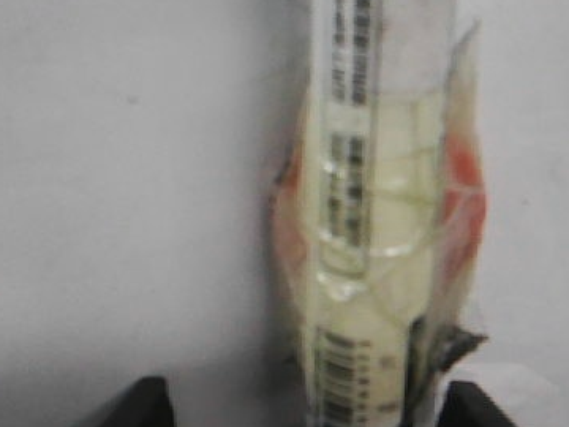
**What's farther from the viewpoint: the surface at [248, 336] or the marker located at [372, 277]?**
The surface at [248, 336].

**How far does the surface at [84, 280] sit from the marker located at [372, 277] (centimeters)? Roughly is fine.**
5 cm.

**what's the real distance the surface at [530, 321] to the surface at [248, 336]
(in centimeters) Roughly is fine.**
5 cm.

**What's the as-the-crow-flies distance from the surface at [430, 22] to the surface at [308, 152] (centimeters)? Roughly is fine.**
2 cm.

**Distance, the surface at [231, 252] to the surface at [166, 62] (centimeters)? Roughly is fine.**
3 cm.

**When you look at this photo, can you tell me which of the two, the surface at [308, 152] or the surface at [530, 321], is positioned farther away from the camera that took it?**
The surface at [530, 321].

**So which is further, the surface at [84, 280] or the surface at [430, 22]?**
The surface at [84, 280].

